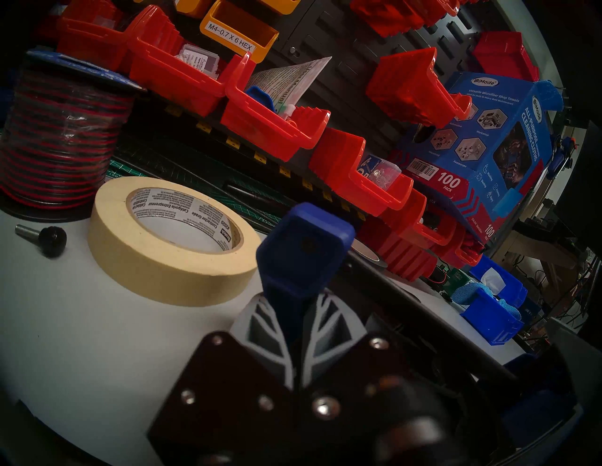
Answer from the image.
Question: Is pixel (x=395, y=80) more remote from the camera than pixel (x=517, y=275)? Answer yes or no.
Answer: no

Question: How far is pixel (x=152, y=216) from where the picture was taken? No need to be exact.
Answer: 169 mm

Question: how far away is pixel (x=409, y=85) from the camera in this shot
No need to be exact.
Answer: 284 mm

